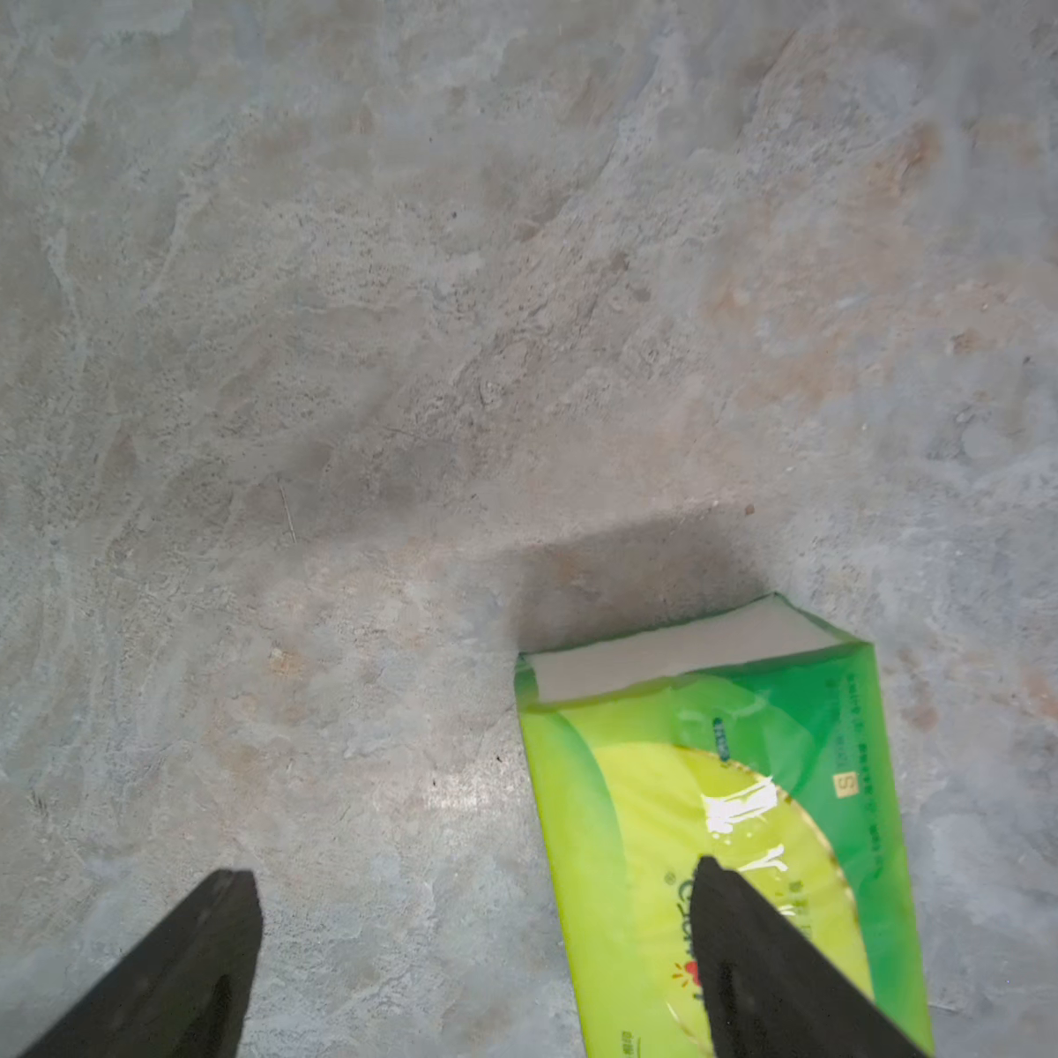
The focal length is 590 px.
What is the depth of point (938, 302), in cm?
19.8
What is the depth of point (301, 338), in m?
0.217
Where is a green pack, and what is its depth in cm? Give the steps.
Position in the image: (703, 733)
Edges: (551, 871), (898, 816)
Apparent size = √((898 − 551)² + (871 − 816)²) = 351 px
True size ≈ 9.2 cm
Distance = focal length × true size ÷ apparent size = 590 × 9.2 ÷ 351 = 15.5 cm
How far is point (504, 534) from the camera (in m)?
0.217
